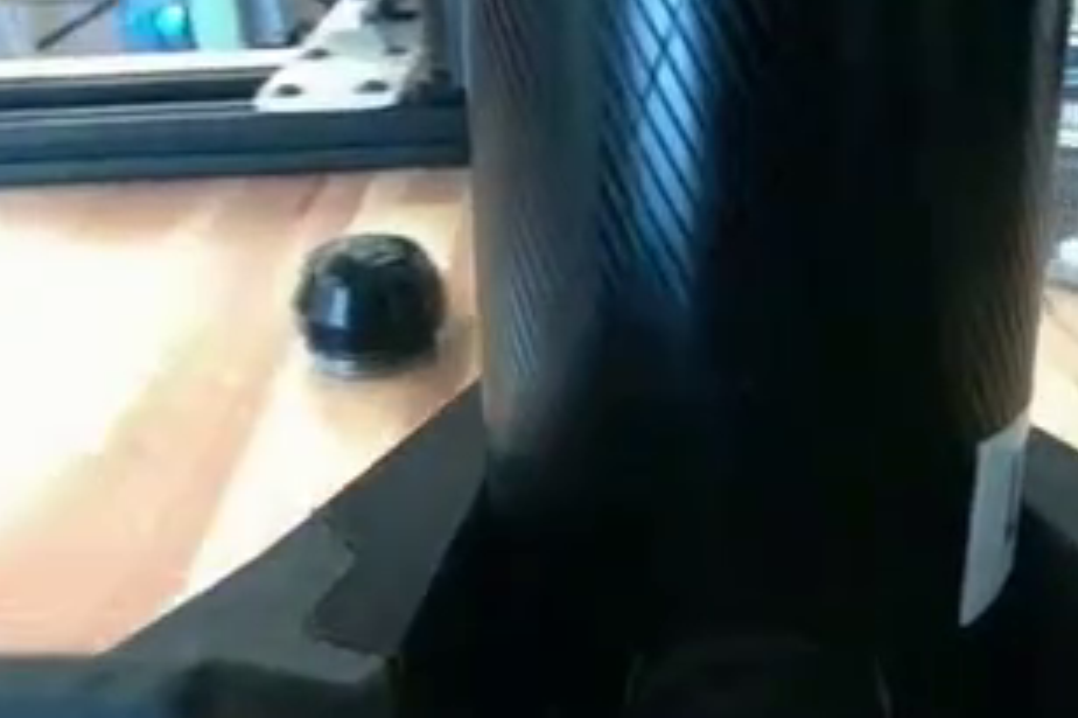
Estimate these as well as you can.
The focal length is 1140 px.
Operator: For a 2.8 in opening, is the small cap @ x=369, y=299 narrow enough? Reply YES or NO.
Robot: YES.
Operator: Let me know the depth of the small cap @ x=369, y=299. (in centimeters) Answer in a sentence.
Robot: The small cap @ x=369, y=299 sits 26.3 cm from the camera.
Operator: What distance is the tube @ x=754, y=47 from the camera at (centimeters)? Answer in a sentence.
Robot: The camera sees the tube @ x=754, y=47 at a depth of 5.9 cm.
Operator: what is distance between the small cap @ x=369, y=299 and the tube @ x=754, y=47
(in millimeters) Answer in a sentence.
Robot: Taking depth into account, the small cap @ x=369, y=299 and the tube @ x=754, y=47 are 215 mm apart.
